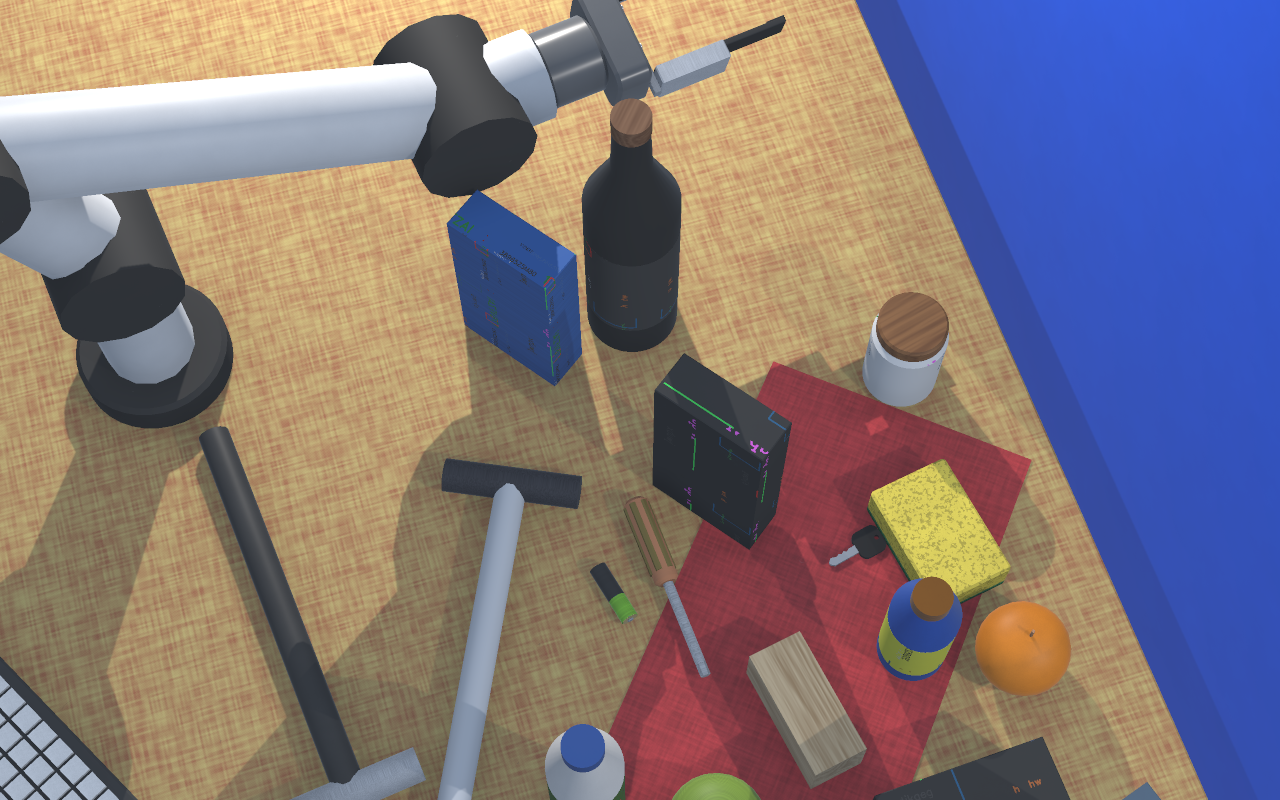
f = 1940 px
The scene depth at the bottle at (919,628) is 142 centimetres.
The distance from the camera to the key at (862,545) is 155 centimetres.
The point at (378,736) appears at a camera distance of 149 centimetres.
